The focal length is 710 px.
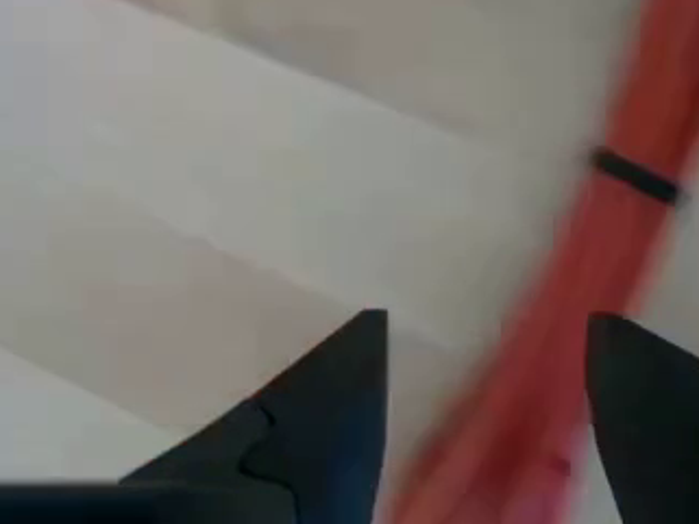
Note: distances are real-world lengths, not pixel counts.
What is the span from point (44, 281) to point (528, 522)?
13.0 cm

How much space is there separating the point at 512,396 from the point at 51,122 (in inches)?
5.13

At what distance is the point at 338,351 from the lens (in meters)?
0.09

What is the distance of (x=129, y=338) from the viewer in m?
0.18

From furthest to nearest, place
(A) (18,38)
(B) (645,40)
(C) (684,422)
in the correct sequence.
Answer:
(A) (18,38) > (B) (645,40) > (C) (684,422)

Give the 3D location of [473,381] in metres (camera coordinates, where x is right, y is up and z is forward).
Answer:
(0.028, -0.026, 0.155)

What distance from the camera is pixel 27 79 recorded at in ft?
0.60

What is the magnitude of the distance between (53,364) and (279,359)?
0.06 meters

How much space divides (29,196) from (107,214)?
2.3 centimetres

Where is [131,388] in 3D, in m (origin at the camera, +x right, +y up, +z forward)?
(-0.053, -0.031, 0.182)

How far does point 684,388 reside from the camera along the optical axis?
75mm

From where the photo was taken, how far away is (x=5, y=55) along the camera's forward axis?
0.608 ft

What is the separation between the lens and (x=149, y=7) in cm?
17.2

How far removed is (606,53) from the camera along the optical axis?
0.14m

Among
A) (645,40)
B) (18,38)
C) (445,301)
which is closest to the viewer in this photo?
(645,40)

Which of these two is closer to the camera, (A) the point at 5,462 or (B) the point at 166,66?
(B) the point at 166,66

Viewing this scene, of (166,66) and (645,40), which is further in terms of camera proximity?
(166,66)

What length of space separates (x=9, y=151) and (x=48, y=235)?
0.02 m

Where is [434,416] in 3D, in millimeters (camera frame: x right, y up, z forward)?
(19, -34, 158)

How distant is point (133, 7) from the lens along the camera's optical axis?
17.3cm

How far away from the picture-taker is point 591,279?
137 millimetres

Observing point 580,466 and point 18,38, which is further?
point 18,38

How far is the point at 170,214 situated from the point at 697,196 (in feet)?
0.39
